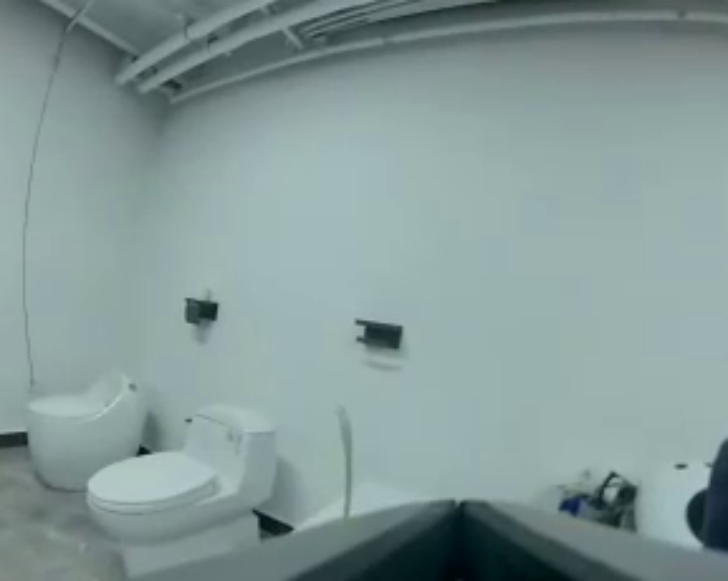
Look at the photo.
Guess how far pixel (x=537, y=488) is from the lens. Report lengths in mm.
1134 millimetres
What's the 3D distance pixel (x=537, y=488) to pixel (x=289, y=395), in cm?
116.4 centimetres
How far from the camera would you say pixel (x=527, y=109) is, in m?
1.403 metres
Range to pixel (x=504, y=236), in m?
1.362 metres
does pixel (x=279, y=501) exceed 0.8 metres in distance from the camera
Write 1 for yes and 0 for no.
1
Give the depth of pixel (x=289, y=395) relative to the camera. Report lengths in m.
1.776 metres
